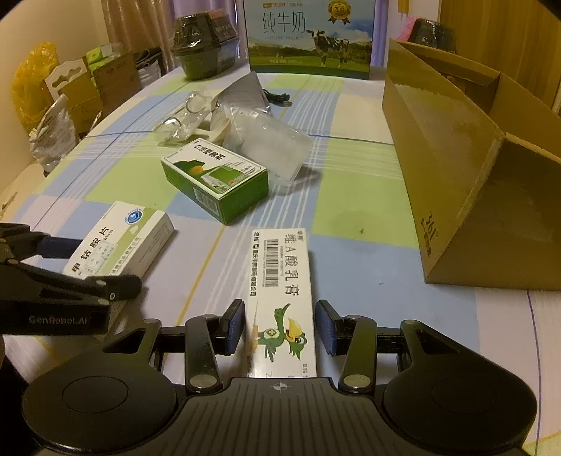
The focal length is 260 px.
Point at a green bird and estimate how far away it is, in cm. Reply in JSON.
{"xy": [273, 335], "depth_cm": 12.2}
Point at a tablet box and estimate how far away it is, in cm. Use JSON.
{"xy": [119, 242], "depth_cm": 18.8}
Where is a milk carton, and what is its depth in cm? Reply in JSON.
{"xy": [309, 35], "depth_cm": 42.2}
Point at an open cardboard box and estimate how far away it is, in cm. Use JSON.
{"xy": [456, 175], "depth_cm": 13.4}
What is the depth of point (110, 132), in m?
0.400
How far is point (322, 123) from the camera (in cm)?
34.3
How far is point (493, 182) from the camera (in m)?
0.100
